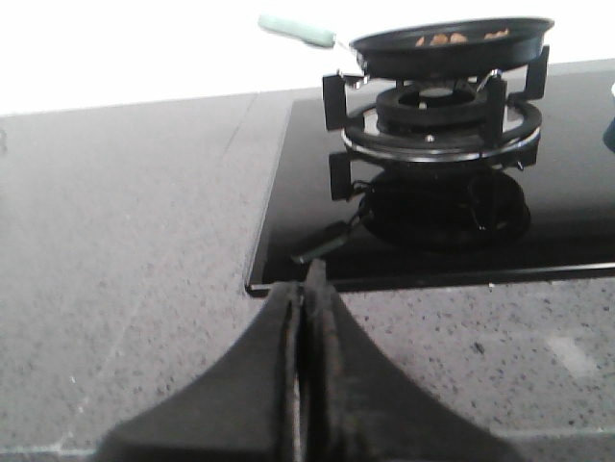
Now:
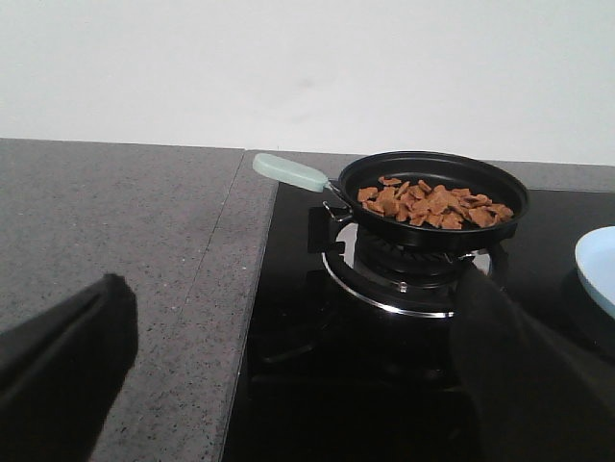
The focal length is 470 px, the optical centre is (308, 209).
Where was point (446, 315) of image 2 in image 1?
[480, 156]
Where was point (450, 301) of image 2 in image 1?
[481, 140]
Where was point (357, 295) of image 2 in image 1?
[383, 154]
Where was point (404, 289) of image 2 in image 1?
[431, 139]
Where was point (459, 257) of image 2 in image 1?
[484, 79]
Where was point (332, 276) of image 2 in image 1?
[357, 149]
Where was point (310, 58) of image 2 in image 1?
out of view
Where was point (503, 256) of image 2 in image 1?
[534, 111]
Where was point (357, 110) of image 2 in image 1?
[366, 31]
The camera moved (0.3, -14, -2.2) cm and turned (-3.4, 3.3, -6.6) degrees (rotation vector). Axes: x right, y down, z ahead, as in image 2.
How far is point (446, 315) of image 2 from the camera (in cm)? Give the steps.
Match in image 1: (480, 156)
Lens distortion: small
Corrected for the turn = (480, 156) rotated by (3.4, -3.3, 6.6) degrees = (457, 147)
Disparity in y = 147 - 315 = -168 px
Pixels from centre = 147 - 209 = -62 px
Depth = (focal length · move down - pixels from centre · move ahead) / disparity = (470 · (-14) - (-62) · (-2.2)) / (-168) = (-6580 - 136.4) / (-168) = -6716.4 / (-168) = 40.0 cm
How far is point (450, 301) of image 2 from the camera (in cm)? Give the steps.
Match in image 1: (481, 140)
Lens distortion: small
Corrected for the turn = (481, 140) rotated by (3.4, -3.3, 6.6) degrees = (461, 132)
Disparity in y = 132 - 301 = -169 px
Pixels from centre = 132 - 209 = -77 px
Depth = (focal length · move down - pixels from centre · move ahead) / disparity = (470 · (-14) - (-77) · (-2.2)) / (-169) = (-6580 - 169.4) / (-169) = -6749.4 / (-169) = 39.9 cm
